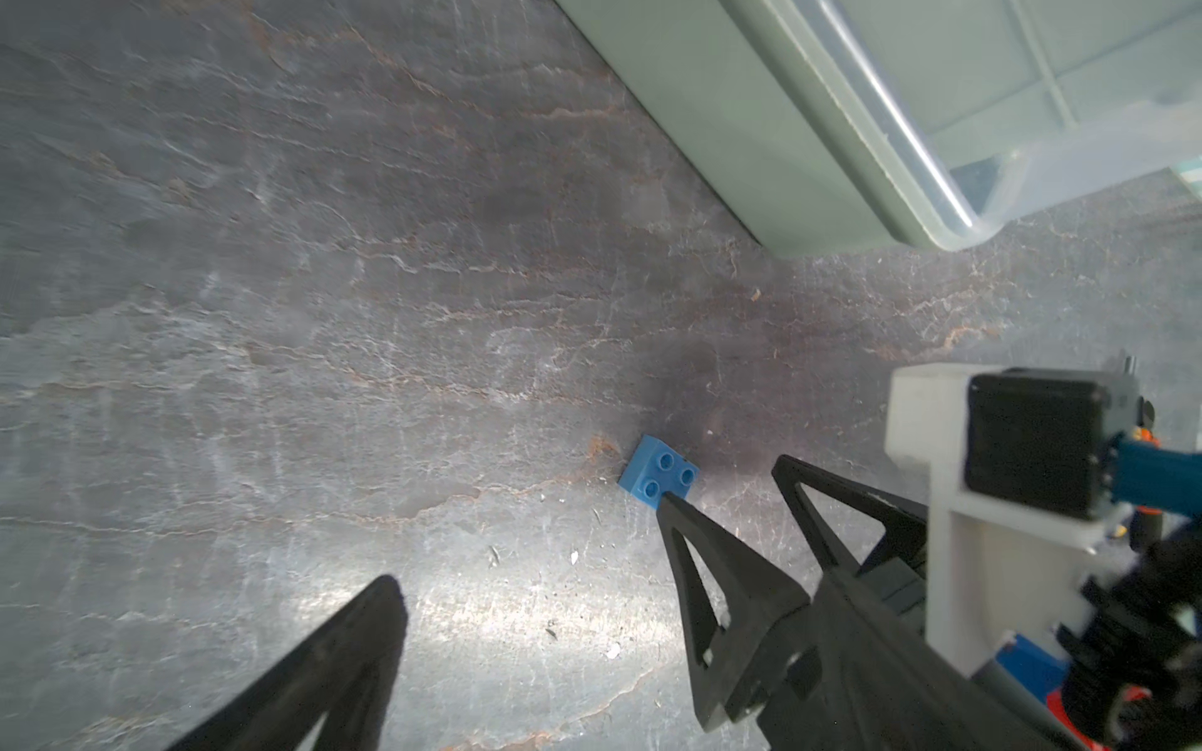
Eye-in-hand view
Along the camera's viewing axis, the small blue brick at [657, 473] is 9 inches out.
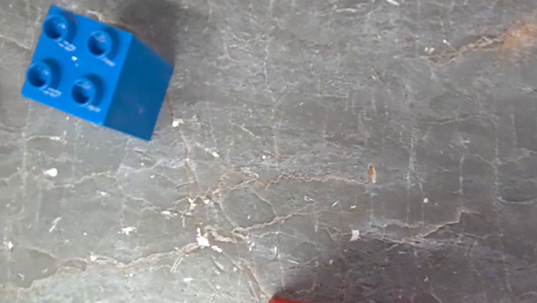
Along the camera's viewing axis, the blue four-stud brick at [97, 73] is 6 inches out.
